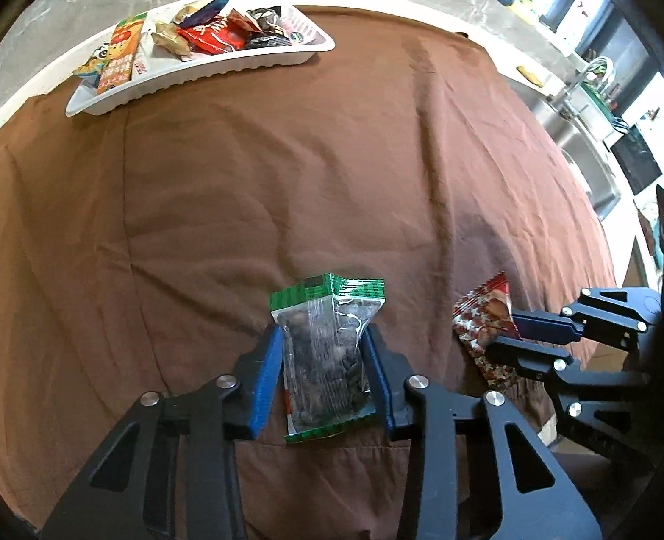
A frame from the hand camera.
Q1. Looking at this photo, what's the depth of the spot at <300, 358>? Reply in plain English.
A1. Roughly 11.0 centimetres.

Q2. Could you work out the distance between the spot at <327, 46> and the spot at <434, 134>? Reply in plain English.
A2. Around 14.8 centimetres, point to point.

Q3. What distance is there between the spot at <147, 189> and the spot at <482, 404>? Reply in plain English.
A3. Straight line: 24.0 centimetres.

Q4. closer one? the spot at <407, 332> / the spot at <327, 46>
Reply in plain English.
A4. I'd say the spot at <407, 332>.

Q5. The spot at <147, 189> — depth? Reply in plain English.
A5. Maybe 16.4 centimetres.

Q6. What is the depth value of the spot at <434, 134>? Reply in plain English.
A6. Somewhere near 23.5 centimetres.

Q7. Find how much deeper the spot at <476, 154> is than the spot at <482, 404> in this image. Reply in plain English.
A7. That's about 17.5 centimetres.

